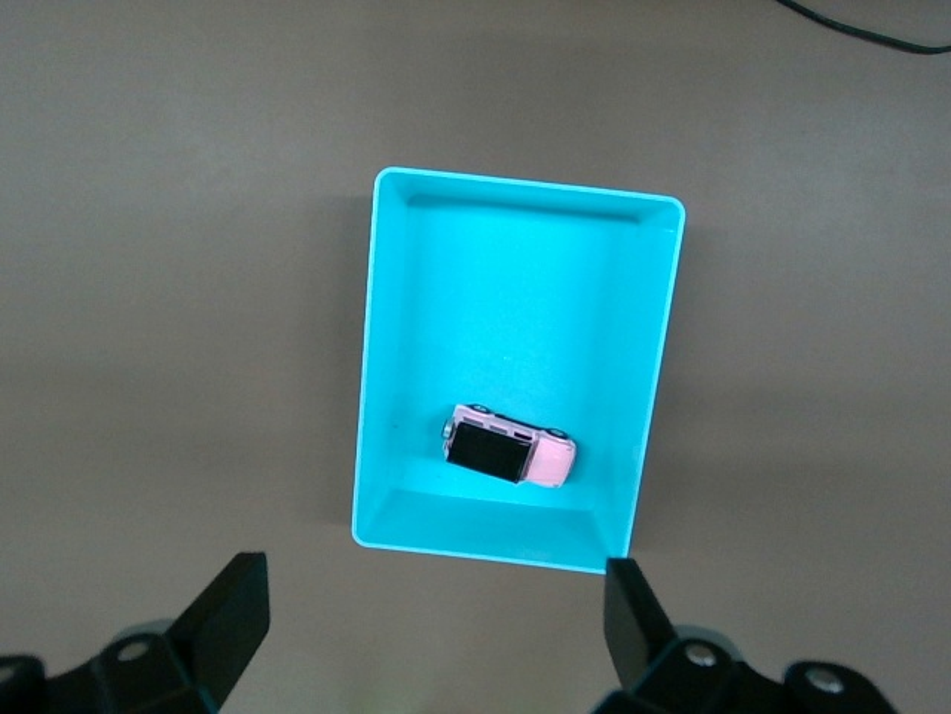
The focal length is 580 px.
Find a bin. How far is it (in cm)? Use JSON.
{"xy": [390, 372], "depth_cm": 54.2}
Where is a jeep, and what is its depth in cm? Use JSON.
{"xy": [513, 446], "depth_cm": 52.2}
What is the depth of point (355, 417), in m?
0.580
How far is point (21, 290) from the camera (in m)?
0.566
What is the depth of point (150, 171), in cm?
53.9
